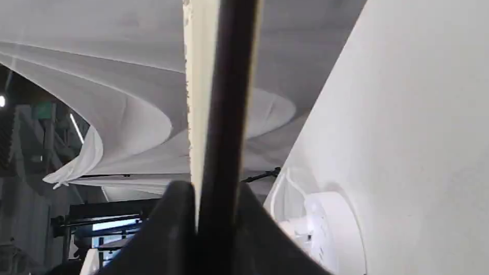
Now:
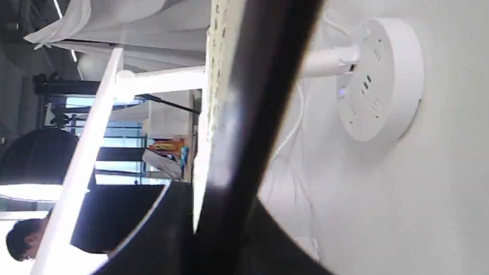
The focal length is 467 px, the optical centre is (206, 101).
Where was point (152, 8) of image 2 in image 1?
[160, 137]
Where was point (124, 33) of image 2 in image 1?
[137, 163]
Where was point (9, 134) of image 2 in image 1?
[36, 268]
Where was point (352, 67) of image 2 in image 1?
[309, 237]
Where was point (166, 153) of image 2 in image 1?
out of view
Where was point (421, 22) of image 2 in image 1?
[354, 200]
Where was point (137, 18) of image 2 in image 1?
[147, 149]
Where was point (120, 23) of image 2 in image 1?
[132, 155]
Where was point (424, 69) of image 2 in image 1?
[363, 244]
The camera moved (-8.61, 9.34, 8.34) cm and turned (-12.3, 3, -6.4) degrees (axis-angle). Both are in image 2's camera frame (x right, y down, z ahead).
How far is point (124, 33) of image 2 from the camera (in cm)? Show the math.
In image 1: (137, 163)
Lens distortion: small
With the camera's turn undone = (137, 163) rotated by (12.3, -3, 6.4) degrees = (111, 53)
Shift in y = 53 - 33 = 20 px
Pixels from centre = 53 - 101 = -48 px
Depth = (focal length * move down - pixels from centre * move ahead) / shift = (467 * 9.34 - (-48) * 8.34) / 20 = (4361.78 - (-400.32)) / 20 = 4762.1 / 20 = 238.1 cm
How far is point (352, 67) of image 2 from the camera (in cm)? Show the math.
In image 1: (309, 237)
Lens distortion: small
With the camera's turn undone = (309, 237) rotated by (12.3, -3, 6.4) degrees = (271, 141)
Shift in x = 271 - 352 = -81 px
Pixels from centre = 271 - 206 = 65 px
Depth = (focal length * move right - pixels from centre * move ahead) / shift = (467 * (-8.61) - 65 * 8.34) / (-81) = (-4020.87 - 542.1) / (-81) = -4562.97 / (-81) = 56.3 cm
